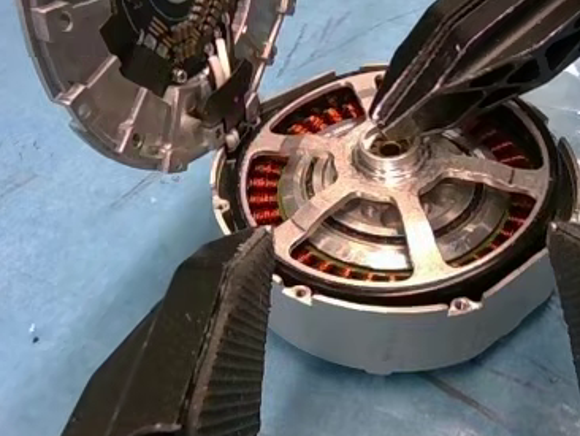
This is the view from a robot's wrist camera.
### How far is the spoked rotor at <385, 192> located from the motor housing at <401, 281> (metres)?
Approx. 0.023 m.

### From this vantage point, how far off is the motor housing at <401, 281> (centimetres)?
Approx. 12.5 cm.

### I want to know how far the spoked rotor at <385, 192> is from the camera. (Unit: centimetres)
Approx. 13.9 cm.

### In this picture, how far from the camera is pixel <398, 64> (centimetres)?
Approx. 13.3 cm.

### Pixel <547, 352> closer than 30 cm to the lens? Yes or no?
Yes.

